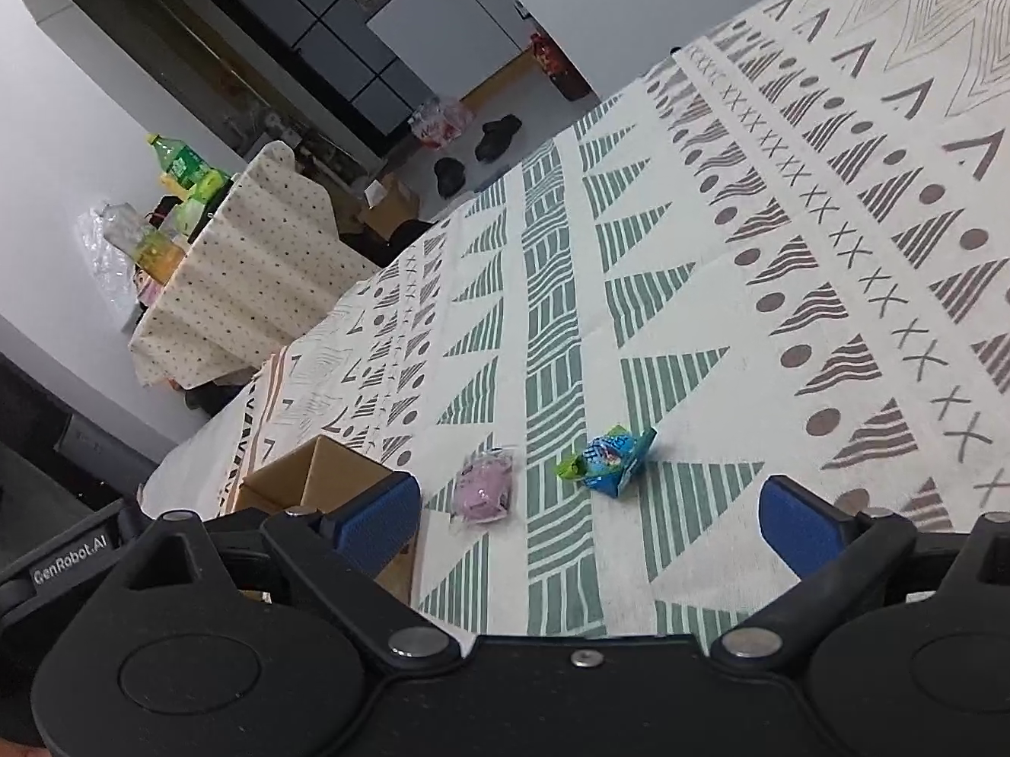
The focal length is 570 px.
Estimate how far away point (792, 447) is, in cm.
26.2
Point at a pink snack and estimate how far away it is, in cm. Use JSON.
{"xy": [485, 485], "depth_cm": 35.7}
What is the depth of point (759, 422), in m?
0.28
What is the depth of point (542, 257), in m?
0.53
